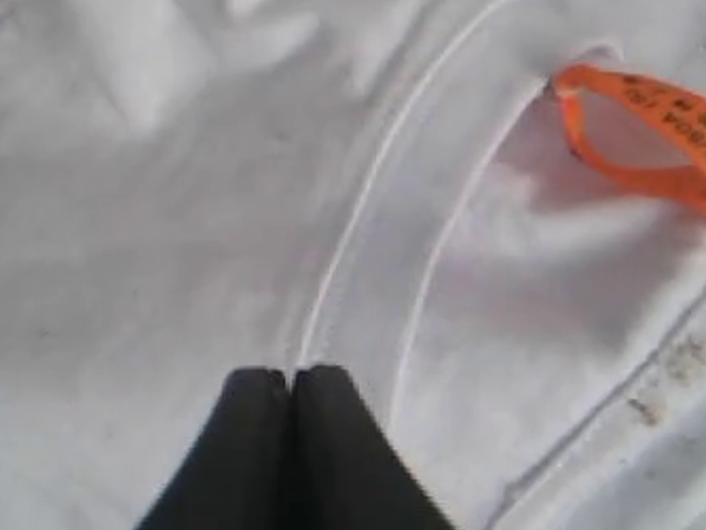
Query: what depth is the orange tag at <677, 142> at
A. 61.5 cm
B. 34.4 cm
C. 19.2 cm
D. 109.9 cm
Result: C. 19.2 cm
Query: what depth is the spot at pixel <351, 34> at
A. 36.5 cm
B. 22.4 cm
Result: B. 22.4 cm
Query: what depth is the spot at pixel <98, 241> at
A. 23.8 cm
B. 49.3 cm
C. 102.3 cm
D. 11.5 cm
Result: A. 23.8 cm
Query: what depth is the spot at pixel <15, 309> at
A. 9.8 cm
B. 15.3 cm
C. 6.2 cm
D. 24.0 cm
Result: D. 24.0 cm
Query: what depth is the spot at pixel <364, 368> at
A. 11.9 cm
B. 22.1 cm
Result: B. 22.1 cm
Query: what depth is the spot at pixel <599, 43> at
A. 94.0 cm
B. 58.5 cm
C. 36.4 cm
D. 22.7 cm
Result: D. 22.7 cm
Query: If I'm looking through this camera, how far away is the spot at pixel <212, 218>?
A. 23.2 cm
B. 40.8 cm
Result: A. 23.2 cm
